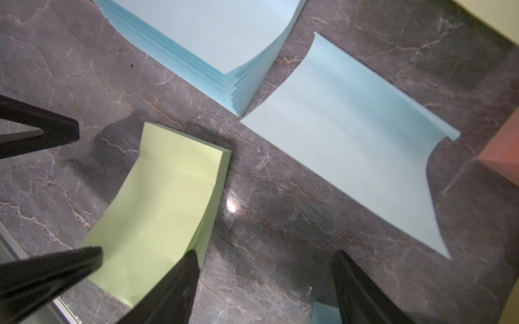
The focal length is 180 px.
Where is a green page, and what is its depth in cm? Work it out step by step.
Location: (157, 219)
Edges: (117, 194), (208, 243)
Span in pixels = √((208 − 117)² + (243 − 194)²) = 103 px
Actual span ≈ 5.9 cm
Distance from the camera = focal length × actual span / span in pixels = 180 × 5.9 / 103 = 10.3 cm
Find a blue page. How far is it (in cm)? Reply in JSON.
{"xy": [341, 120], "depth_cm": 9.8}
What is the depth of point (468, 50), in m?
0.087
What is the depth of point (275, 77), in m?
0.105
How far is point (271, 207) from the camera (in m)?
0.106
